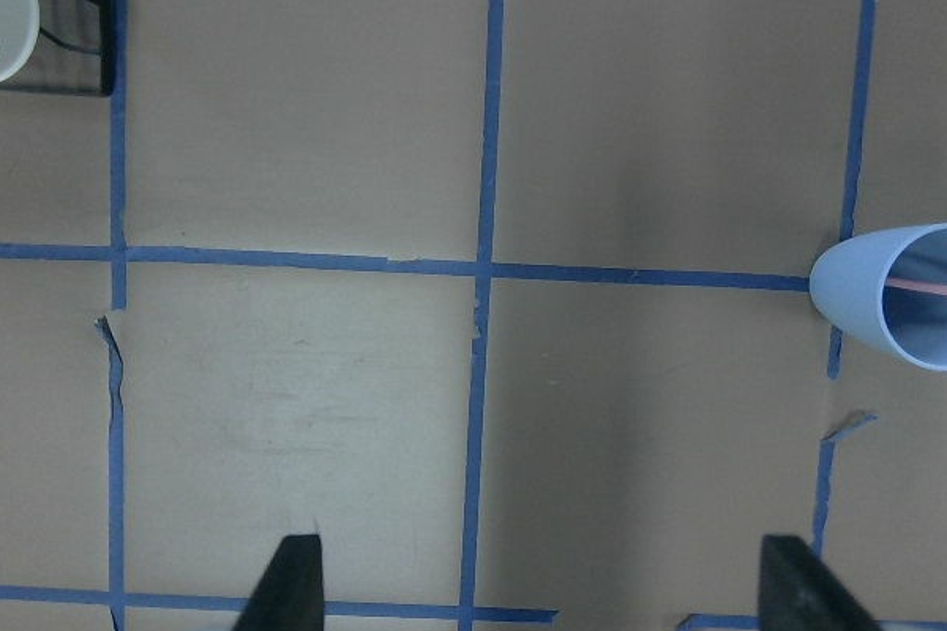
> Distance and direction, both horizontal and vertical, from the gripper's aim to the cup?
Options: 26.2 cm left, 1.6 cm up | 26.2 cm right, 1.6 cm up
26.2 cm right, 1.6 cm up
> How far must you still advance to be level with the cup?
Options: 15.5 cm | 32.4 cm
32.4 cm
